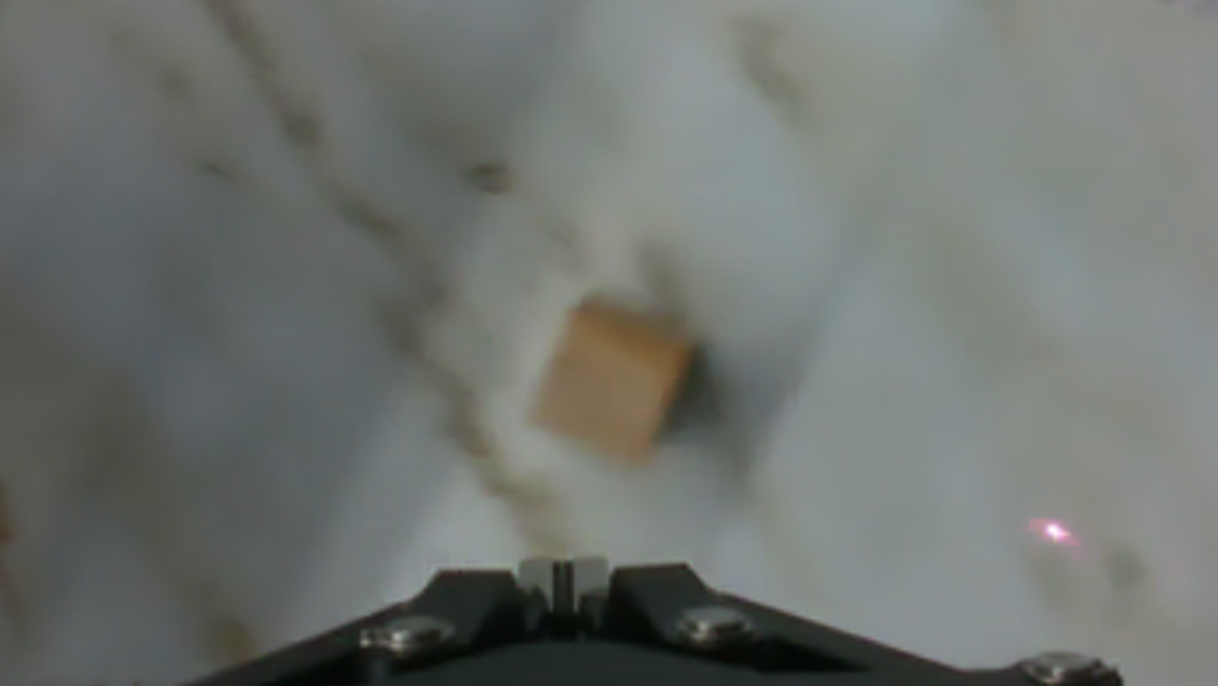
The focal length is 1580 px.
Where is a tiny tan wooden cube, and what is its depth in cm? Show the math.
Pixel: (624, 362)
Edges: (588, 442), (639, 316)
Apparent span = sqrt((639 - 588)^2 + (442 - 316)^2) = 136 px
Real span: about 3.3 cm
Depth = focal length * real span / apparent span = 1580 * 3.3 / 136 = 38.3 cm
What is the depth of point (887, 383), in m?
0.40
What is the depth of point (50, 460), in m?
0.43
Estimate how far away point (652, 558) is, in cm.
40.7
